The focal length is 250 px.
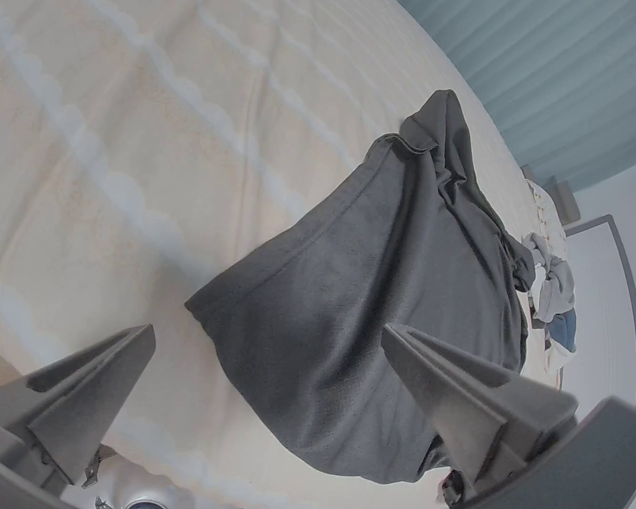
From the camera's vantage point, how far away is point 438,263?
24.0cm

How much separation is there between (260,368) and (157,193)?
3.90 inches

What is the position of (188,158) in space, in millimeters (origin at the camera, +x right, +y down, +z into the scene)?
(-69, -51, 115)

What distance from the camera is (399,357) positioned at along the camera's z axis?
0.09m

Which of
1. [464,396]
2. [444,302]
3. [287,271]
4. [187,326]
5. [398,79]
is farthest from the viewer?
[398,79]

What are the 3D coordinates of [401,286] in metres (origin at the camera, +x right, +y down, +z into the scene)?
(0.063, 0.025, 0.189)

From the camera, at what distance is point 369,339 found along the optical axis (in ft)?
0.53

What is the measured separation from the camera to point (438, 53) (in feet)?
2.33

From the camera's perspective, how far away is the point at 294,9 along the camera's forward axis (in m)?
0.21

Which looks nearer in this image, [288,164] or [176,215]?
[176,215]

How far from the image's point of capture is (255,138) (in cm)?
14.3

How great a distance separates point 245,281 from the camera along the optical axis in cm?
11.8

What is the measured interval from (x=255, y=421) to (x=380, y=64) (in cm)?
41.9

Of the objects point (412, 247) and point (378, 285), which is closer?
point (378, 285)

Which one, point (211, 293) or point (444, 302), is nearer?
point (211, 293)

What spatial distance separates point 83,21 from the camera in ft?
0.23

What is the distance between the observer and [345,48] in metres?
0.25

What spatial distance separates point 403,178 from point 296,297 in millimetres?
161

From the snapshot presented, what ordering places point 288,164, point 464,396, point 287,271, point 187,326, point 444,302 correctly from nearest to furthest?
point 464,396 < point 187,326 < point 287,271 < point 288,164 < point 444,302

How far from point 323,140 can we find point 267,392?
17.0 centimetres

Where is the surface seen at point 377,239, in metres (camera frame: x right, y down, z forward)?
(0.043, -0.010, 0.184)

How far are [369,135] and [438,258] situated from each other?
0.447 feet
